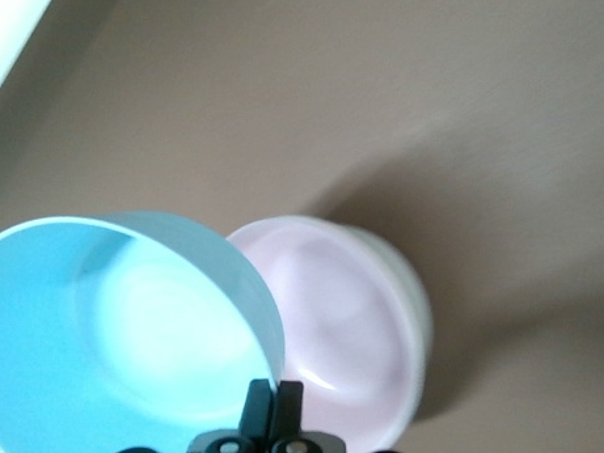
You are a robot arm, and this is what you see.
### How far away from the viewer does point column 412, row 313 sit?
23.3 centimeters.

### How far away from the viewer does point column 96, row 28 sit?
36.9 centimeters.

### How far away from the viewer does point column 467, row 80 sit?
22.9 centimeters.

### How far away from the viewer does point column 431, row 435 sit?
26.4 centimeters.

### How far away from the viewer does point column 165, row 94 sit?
33.8 centimeters.

